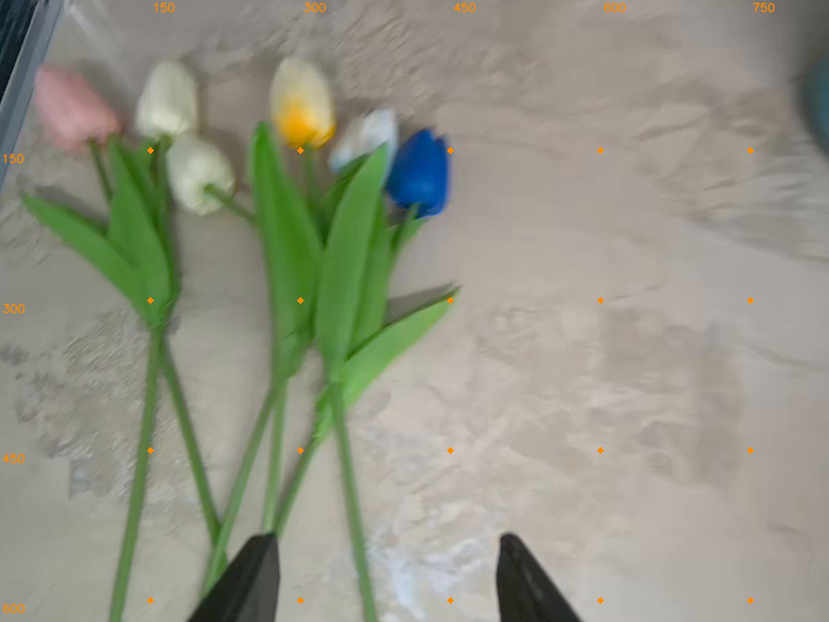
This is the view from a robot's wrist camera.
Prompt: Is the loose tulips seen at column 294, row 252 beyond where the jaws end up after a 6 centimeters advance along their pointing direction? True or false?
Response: True.

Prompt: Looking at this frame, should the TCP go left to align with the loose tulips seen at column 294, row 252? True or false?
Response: True.

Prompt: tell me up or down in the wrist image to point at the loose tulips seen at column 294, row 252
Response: Up.

